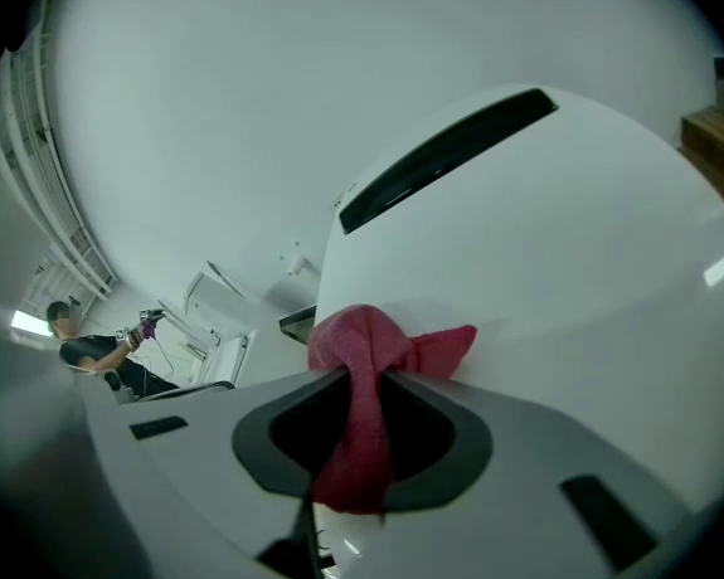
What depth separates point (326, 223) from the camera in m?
0.644

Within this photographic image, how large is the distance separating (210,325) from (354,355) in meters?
0.987

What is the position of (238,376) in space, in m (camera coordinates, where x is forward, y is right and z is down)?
(0.650, -0.492, 0.357)

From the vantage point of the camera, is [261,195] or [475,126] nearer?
[475,126]

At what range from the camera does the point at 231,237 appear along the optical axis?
30.01 inches

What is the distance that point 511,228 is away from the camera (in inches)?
4.21

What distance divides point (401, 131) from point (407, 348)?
49.0cm

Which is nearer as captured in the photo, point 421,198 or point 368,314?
point 368,314

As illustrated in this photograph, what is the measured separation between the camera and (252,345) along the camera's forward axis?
73.6 cm

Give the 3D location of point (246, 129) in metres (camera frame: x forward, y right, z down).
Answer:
(0.386, -0.334, -0.457)

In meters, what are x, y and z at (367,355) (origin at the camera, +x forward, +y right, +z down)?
(0.108, 0.003, 0.039)

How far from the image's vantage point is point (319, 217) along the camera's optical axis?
0.625 m

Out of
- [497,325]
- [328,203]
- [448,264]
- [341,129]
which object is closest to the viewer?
[497,325]

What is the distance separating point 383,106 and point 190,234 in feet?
3.517

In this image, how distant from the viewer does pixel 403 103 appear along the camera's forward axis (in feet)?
1.023

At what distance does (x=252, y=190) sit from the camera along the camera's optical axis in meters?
0.561

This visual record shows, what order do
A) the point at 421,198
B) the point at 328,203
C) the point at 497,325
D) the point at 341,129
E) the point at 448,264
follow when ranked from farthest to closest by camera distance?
the point at 328,203, the point at 341,129, the point at 421,198, the point at 448,264, the point at 497,325

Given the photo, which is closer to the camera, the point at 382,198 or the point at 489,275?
the point at 489,275

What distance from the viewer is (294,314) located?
1.314m

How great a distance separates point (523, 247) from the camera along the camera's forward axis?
0.099 metres

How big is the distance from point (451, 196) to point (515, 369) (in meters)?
0.146

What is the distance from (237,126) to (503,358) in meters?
0.732

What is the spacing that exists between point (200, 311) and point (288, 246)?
0.485 meters
